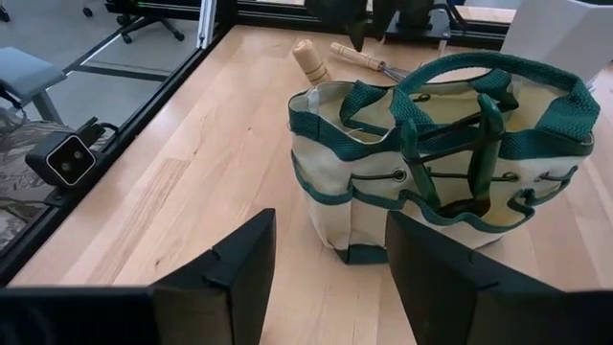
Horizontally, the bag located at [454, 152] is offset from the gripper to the right.
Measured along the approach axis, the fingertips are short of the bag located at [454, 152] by 8.4 centimeters.
